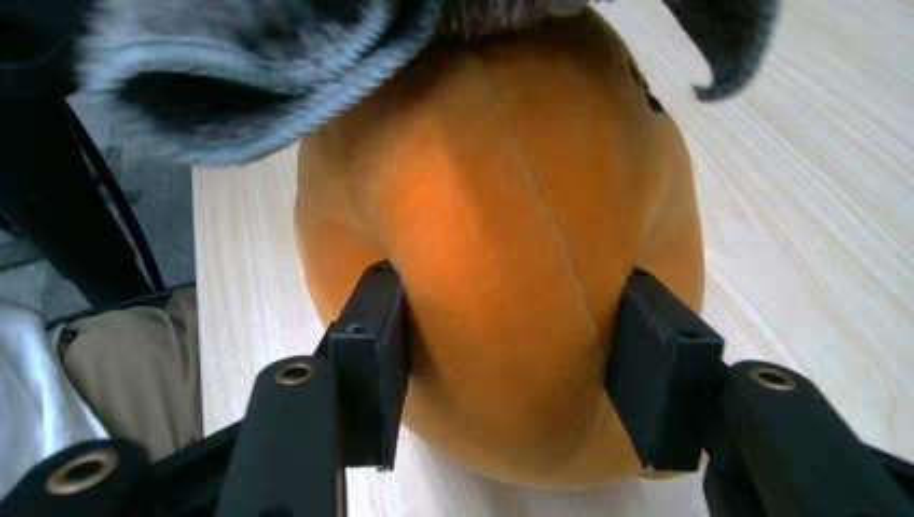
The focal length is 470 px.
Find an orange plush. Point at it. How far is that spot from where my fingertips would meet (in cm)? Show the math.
Where the fingertips would meet: pixel (494, 286), depth ≈ 11.2 cm
Orange plush: pixel (499, 175), depth ≈ 7.9 cm
Forward = object depth - fingertip depth = 7.9 - 11.2 = -3.3 cm
Right of the fingertips ≈ -0.2 cm
Down from the fingertips ≈ -2.0 cm
Distance = sqrt(forward^2 + right^2 + down^2) = sqrt((-3.3)^2 + (-0.2)^2 + (-2.0)^2) = 3.9 cm
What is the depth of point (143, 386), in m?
0.271
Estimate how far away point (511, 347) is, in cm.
8.3
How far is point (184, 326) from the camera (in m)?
0.303
